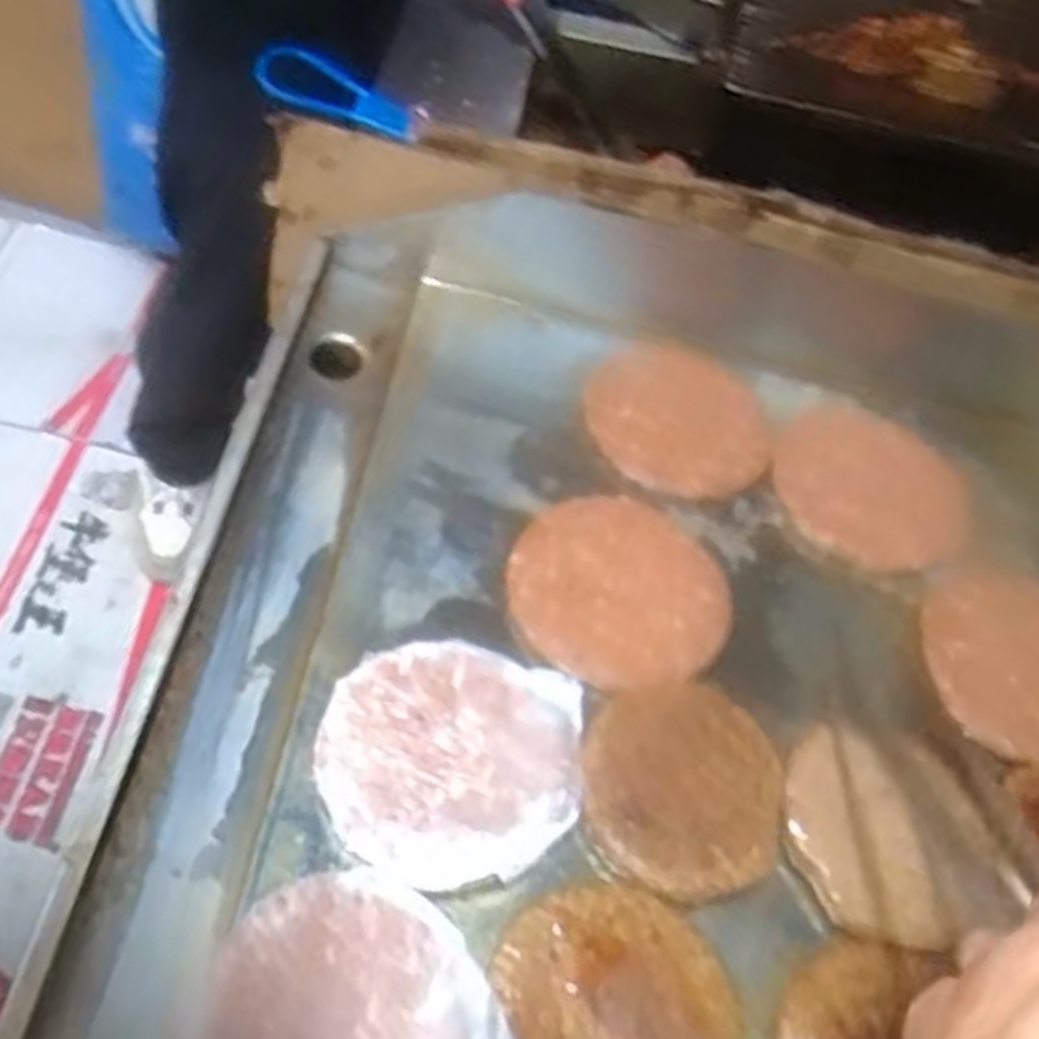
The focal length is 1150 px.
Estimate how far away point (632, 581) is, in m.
0.561
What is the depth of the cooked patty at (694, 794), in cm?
50.7
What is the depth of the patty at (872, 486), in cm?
62.6
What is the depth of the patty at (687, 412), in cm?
63.6
